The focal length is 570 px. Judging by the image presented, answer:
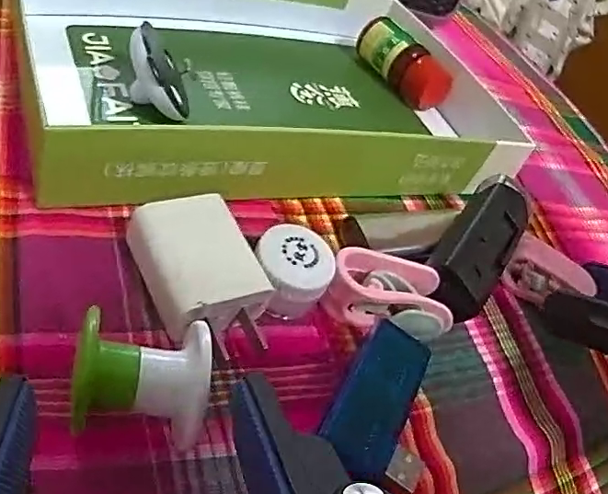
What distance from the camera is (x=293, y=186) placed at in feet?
0.714

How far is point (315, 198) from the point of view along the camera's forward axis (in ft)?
0.760

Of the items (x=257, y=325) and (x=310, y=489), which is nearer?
(x=310, y=489)

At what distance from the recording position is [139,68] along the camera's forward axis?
21.2 cm

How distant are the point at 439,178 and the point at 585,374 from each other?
113 millimetres

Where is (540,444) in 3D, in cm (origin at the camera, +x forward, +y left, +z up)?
(19.5, -9.5, -7.2)

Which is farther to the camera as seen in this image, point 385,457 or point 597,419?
point 597,419

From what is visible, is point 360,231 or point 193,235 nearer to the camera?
point 193,235

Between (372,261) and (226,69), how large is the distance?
0.441 ft

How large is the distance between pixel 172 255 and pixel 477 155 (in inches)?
6.35

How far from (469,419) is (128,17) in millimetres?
253

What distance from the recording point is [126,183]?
18.0cm

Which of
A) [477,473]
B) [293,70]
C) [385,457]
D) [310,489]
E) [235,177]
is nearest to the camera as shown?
[310,489]

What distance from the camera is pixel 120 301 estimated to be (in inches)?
6.47

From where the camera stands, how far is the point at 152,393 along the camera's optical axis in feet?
0.420

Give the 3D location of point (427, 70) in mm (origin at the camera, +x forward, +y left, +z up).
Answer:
(304, -73, 96)

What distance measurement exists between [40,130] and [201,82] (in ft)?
0.366

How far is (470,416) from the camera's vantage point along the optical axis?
19.0 centimetres

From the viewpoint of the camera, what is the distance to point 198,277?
15.9 centimetres

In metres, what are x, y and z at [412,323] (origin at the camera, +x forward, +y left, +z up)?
(0.193, -0.038, -0.026)

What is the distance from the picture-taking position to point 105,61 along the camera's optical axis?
0.243 meters

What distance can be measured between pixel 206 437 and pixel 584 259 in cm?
24.1

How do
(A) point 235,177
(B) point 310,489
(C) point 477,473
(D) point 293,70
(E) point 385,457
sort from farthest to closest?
(D) point 293,70, (A) point 235,177, (C) point 477,473, (E) point 385,457, (B) point 310,489
